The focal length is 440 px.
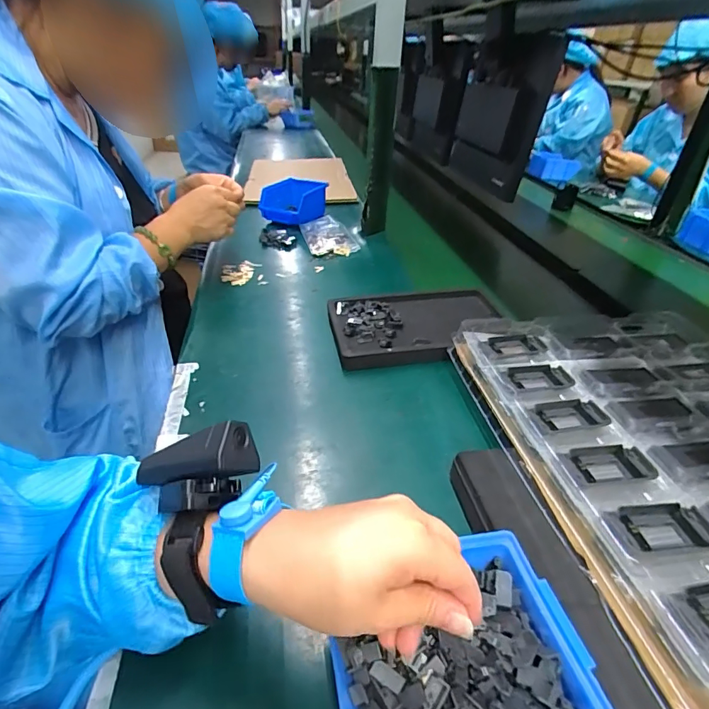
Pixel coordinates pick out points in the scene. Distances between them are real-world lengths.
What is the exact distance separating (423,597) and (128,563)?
0.16m

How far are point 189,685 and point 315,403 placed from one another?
281 mm

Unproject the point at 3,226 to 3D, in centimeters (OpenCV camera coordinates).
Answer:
(-38.4, -14.0, 47.9)

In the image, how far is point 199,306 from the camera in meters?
0.65

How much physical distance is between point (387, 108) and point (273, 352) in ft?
1.83

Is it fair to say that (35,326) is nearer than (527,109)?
Yes

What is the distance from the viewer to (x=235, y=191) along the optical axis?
0.74m

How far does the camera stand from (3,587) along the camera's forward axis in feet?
0.77

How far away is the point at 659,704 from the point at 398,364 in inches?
14.84

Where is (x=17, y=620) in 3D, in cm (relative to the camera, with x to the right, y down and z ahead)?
(-18.9, 14.9, 24.4)

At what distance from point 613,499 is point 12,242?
0.65 meters

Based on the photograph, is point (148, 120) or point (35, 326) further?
point (148, 120)

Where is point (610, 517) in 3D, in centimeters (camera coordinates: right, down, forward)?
(18.7, 11.9, 32.3)

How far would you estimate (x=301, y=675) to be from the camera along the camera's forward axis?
28.7 cm

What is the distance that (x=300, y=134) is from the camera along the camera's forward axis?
193.5 centimetres

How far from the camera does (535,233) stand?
1327mm

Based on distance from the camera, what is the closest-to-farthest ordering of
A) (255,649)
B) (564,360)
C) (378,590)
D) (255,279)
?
(378,590), (255,649), (564,360), (255,279)

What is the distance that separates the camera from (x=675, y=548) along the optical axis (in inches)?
12.08

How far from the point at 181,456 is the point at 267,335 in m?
0.37

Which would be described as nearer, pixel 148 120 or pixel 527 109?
pixel 148 120

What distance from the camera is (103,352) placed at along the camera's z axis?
2.186 feet

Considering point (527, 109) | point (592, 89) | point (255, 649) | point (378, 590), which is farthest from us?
point (592, 89)

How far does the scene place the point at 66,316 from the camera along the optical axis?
536 millimetres
